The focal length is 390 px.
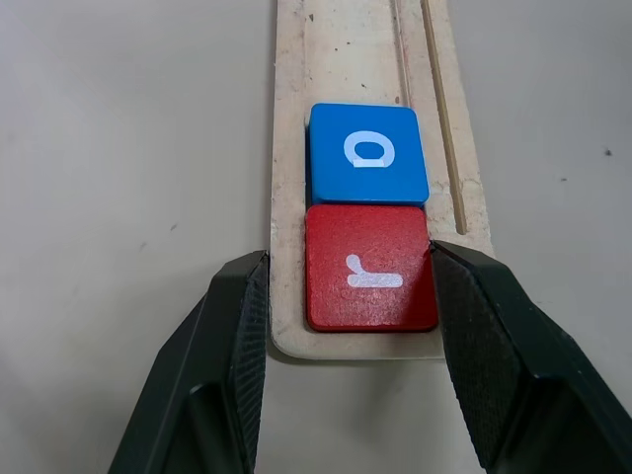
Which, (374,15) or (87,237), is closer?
(87,237)

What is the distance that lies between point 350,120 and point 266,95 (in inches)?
1.04

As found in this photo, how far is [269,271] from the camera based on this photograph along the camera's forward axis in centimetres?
10.3

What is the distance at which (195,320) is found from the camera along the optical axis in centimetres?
7.4

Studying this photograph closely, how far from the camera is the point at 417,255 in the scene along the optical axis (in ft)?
0.341

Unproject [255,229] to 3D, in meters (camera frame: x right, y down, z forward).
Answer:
(-0.016, -0.002, 0.100)

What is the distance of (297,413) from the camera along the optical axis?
0.284 feet

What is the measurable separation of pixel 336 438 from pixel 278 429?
0.043ft

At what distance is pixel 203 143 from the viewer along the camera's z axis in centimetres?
10.9

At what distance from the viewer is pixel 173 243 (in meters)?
0.099

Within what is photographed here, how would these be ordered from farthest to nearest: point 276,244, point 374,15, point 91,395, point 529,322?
point 374,15, point 276,244, point 91,395, point 529,322

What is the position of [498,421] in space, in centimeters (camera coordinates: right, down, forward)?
(3.1, 3.2, 6.6)

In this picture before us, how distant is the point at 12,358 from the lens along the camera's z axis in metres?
0.087

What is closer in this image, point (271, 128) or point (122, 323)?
point (122, 323)

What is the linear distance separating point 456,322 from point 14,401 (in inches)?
3.90

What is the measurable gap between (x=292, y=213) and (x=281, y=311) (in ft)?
0.091

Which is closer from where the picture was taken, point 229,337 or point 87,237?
point 229,337

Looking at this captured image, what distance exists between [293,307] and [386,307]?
0.023 meters

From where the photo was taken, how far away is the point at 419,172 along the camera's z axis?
11.3 centimetres

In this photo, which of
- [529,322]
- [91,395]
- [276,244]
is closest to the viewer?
[529,322]

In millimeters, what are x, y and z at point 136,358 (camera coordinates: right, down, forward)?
(-41, 28, 88)

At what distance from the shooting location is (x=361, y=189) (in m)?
0.108
